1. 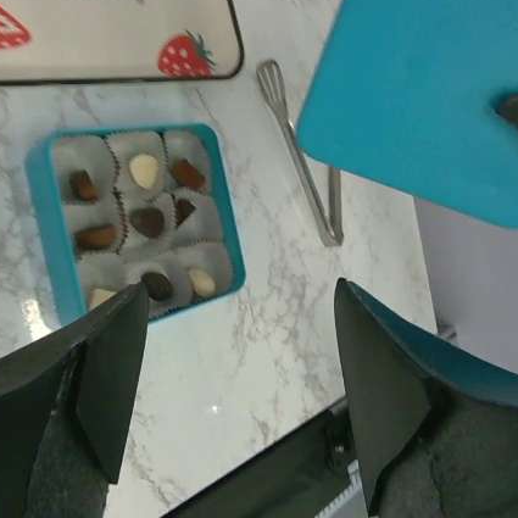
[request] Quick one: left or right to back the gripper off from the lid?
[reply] left
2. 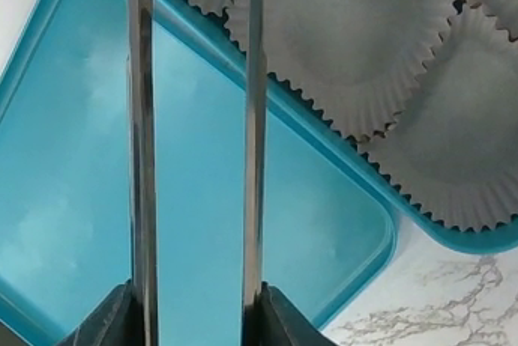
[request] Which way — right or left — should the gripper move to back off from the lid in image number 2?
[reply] right
